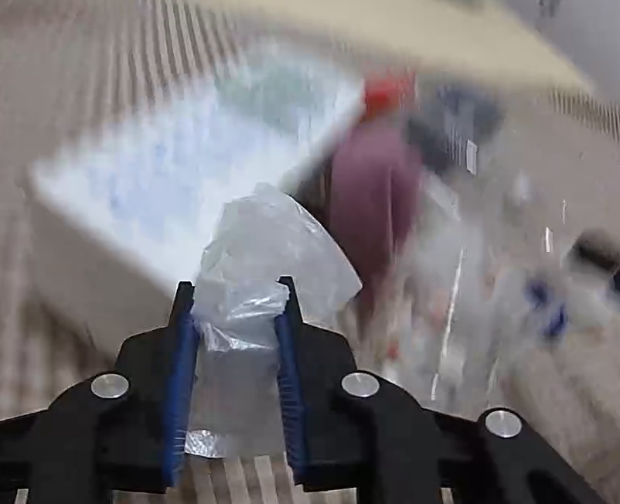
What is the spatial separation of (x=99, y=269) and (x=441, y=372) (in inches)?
7.28

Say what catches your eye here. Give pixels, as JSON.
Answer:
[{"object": "crumpled clear plastic bag", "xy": [270, 254]}]

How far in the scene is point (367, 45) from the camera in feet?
2.054

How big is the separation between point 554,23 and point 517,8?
24.0cm

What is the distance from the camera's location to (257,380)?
11.4 cm

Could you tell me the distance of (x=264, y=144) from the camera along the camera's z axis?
202mm

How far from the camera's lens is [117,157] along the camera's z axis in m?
0.162

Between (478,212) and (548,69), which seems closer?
(478,212)

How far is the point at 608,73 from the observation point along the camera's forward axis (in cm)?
148.7

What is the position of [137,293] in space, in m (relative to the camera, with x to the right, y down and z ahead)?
(-0.054, 0.014, 0.144)

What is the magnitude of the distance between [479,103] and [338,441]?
1.542ft

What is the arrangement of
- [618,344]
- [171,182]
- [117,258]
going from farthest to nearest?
1. [618,344]
2. [171,182]
3. [117,258]

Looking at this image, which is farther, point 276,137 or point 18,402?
point 276,137

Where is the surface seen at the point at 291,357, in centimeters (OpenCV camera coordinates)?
(-0.3, 2.1, 9.2)

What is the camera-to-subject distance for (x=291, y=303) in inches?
4.49

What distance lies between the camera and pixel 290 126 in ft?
0.714

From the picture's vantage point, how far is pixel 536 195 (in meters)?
0.490

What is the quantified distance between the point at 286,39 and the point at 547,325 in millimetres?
418
